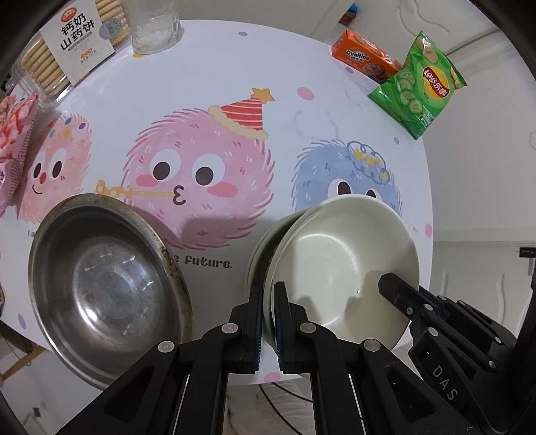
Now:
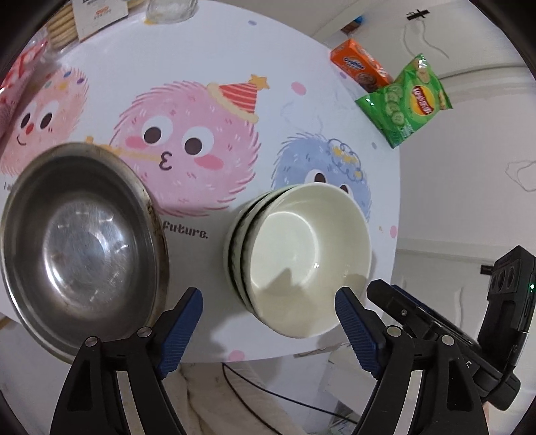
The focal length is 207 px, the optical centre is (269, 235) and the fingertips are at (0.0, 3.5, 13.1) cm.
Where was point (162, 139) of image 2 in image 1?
[172, 173]
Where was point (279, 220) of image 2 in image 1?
[307, 242]
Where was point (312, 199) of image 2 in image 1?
[341, 213]
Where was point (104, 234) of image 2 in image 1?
[129, 273]
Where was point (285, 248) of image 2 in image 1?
[318, 272]
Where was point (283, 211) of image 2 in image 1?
[310, 232]
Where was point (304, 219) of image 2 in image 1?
[335, 237]
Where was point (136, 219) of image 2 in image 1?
[155, 260]
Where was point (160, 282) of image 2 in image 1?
[183, 319]
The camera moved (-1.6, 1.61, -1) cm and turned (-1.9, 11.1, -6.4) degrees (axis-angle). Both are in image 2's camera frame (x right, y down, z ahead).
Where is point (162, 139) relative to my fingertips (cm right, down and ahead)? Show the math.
Match in image 1: (172, 173)
Lens distortion: too large to triangulate
Depth: about 17.0 cm
Right of the camera: about -10.7 cm
Down from the camera: about -9.5 cm
From the fingertips = (right, down, depth) - fingertips = (-10.7, -9.5, 17.0) - (0.0, 3.5, 13.1) = (-10.7, -13.0, 3.9) cm
Between the fingers? no
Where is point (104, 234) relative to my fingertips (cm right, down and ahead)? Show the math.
Match in image 1: (129, 273)
Lens distortion: too large to triangulate
Depth: about 15.0 cm
Right of the camera: about -15.6 cm
Down from the camera: about -0.1 cm
From the fingertips = (right, down, depth) - fingertips = (-15.6, -0.1, 15.0) - (0.0, 3.5, 13.1) = (-15.6, -3.6, 1.9) cm
Between the fingers? no
